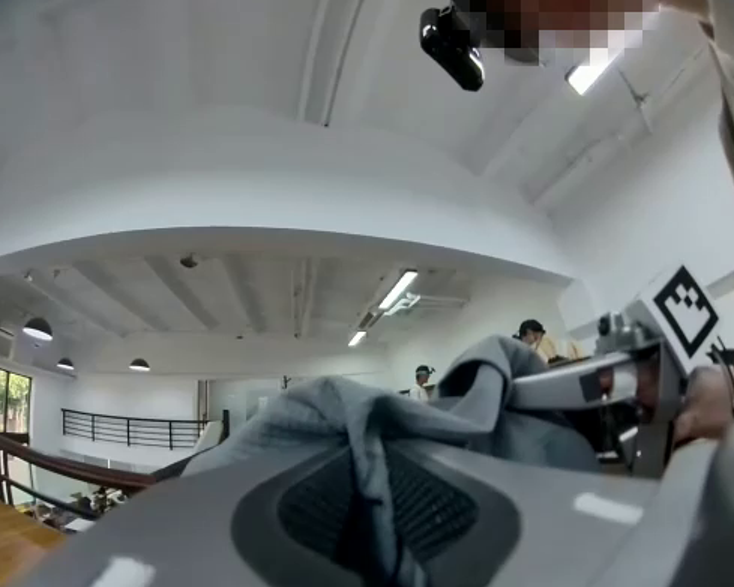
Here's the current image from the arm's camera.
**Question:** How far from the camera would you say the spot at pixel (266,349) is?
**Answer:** 6.64 m

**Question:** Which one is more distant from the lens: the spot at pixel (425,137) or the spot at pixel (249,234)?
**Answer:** the spot at pixel (425,137)

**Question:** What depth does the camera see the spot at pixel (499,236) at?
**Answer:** 1.93 m

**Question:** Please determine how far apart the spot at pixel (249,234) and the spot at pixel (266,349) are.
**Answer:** 6.33 m

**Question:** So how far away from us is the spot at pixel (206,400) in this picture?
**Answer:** 5.80 m

